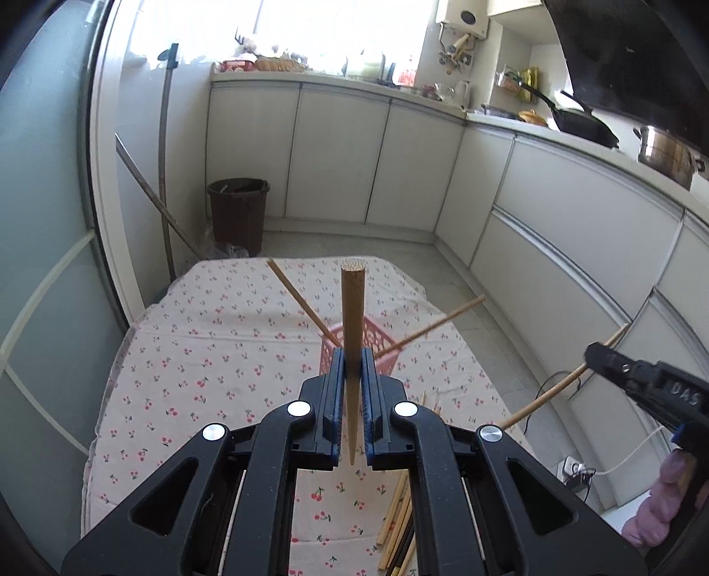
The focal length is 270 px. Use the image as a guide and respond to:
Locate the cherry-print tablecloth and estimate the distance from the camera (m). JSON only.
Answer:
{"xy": [199, 344], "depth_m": 0.380}

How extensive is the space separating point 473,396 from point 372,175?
1097mm

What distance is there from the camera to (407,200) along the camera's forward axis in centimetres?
132.9

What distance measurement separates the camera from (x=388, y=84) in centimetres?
121.4

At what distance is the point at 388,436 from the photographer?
2.66 inches

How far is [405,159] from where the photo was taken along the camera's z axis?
1.19 meters

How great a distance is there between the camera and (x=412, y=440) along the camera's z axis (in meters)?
0.07

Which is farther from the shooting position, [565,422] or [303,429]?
[565,422]

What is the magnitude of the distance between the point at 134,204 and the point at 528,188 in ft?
4.02

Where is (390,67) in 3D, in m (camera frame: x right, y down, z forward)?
(0.218, -1.345, 1.242)

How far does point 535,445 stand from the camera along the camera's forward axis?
0.56 meters

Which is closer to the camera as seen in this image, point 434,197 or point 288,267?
point 288,267

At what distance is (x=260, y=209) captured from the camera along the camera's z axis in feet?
3.27

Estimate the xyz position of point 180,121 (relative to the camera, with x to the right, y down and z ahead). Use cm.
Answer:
(-59.4, -57.3, 65.9)

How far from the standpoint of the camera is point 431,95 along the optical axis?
114.4cm

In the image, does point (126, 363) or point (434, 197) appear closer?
point (126, 363)

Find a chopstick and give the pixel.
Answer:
(353, 337)

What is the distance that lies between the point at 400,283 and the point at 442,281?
673 mm

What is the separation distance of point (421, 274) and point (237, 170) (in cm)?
97.0

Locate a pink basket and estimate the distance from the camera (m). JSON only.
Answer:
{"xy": [380, 342], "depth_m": 0.338}
